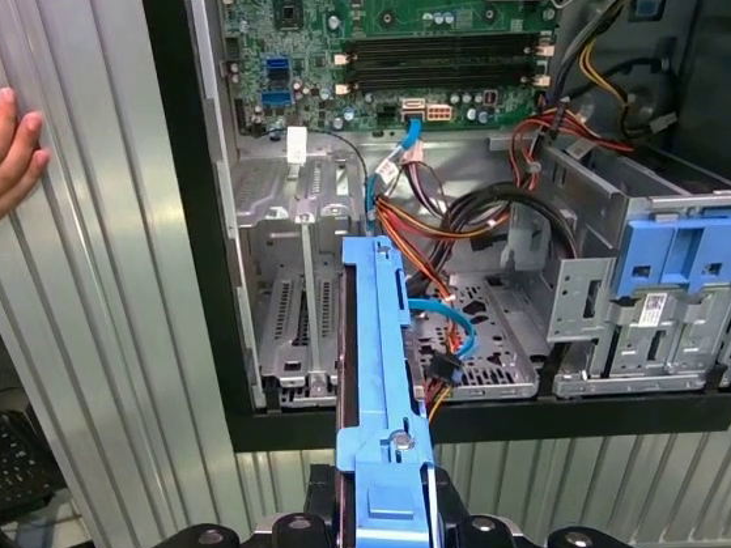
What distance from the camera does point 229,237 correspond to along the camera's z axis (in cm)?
29.2

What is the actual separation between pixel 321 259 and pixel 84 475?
0.42 metres

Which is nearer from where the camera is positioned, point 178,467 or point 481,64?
point 481,64

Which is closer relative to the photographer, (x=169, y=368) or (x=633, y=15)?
(x=633, y=15)

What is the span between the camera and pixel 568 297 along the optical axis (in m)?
0.33

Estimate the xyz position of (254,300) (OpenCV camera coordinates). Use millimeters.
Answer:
(-96, 23, 444)

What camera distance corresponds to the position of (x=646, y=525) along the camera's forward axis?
0.69 metres

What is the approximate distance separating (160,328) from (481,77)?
0.38m

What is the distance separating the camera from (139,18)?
15.33 inches

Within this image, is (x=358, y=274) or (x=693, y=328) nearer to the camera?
(x=358, y=274)

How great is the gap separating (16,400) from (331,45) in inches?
26.11

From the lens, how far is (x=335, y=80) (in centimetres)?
39.7

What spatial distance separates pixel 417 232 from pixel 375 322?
8.72 inches

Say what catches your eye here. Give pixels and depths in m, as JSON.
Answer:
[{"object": "disk", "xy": [378, 387], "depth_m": 0.156}]

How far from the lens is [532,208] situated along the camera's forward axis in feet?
1.27

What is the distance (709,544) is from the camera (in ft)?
2.35

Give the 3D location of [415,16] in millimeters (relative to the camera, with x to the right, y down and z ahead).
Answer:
(36, -187, 381)

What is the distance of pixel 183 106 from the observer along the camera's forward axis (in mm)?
253
